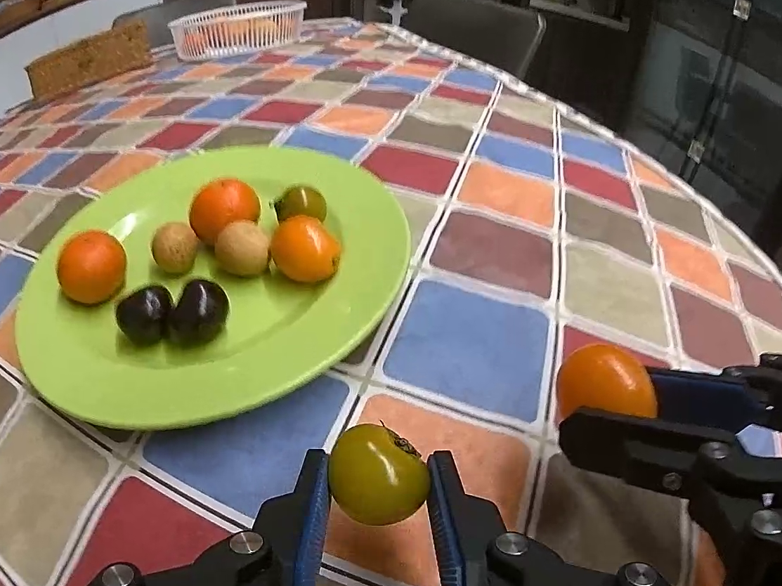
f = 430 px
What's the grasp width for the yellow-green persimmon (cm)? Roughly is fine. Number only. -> 3
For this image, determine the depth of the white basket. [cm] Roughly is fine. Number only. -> 56
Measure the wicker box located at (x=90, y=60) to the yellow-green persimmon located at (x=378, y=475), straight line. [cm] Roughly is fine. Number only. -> 89
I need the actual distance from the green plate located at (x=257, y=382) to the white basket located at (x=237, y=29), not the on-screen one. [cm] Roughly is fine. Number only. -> 73
